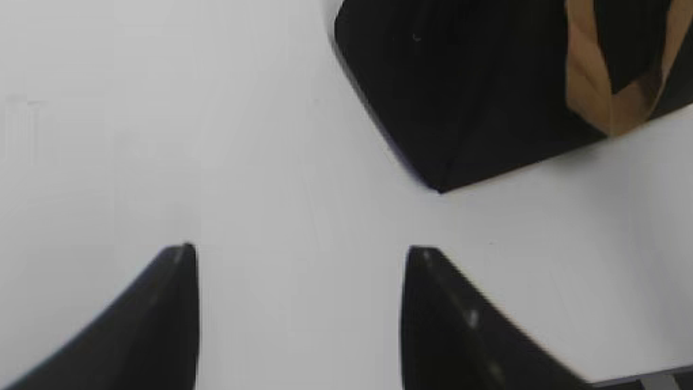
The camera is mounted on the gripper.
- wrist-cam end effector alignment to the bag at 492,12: Right 0.089m, up 0.009m.
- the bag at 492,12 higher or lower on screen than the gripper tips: Higher.
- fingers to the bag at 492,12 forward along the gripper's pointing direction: 0.204m.
